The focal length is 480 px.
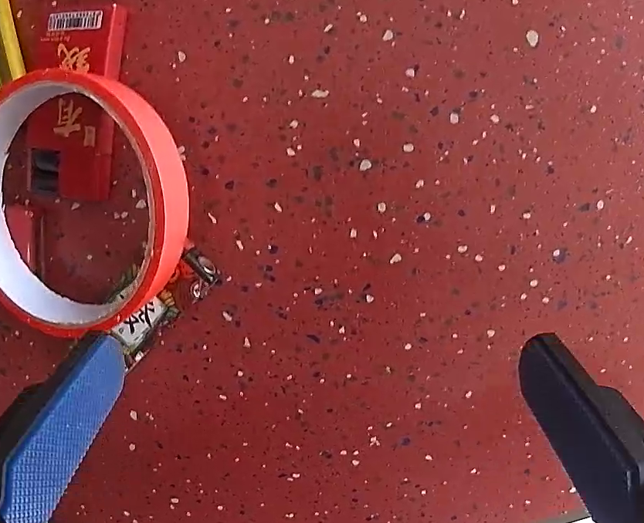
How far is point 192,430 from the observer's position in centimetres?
20.8

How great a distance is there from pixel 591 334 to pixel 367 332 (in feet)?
0.325

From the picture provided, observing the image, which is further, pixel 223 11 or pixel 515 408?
pixel 515 408

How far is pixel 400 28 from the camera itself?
15.9 centimetres

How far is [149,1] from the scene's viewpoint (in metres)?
0.163

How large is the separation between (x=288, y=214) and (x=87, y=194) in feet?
0.268

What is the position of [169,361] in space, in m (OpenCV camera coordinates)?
(-0.067, 0.046, 0.201)

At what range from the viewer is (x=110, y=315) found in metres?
0.160

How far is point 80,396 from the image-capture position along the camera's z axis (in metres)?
0.092

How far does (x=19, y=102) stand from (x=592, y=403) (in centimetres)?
20.5

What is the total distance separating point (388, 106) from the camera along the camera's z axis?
168 millimetres

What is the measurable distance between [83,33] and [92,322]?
0.114 metres

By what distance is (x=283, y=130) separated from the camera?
173 mm

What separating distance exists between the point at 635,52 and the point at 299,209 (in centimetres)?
15.5

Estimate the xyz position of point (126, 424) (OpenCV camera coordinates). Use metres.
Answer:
(-0.095, 0.083, 0.212)

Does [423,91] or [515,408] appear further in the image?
[515,408]

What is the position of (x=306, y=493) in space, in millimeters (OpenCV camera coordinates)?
(-7, 114, 213)

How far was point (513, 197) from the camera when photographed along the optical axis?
0.171 m

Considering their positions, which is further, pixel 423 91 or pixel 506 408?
pixel 506 408

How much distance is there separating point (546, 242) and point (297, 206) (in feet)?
0.326

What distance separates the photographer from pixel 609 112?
16.0 centimetres
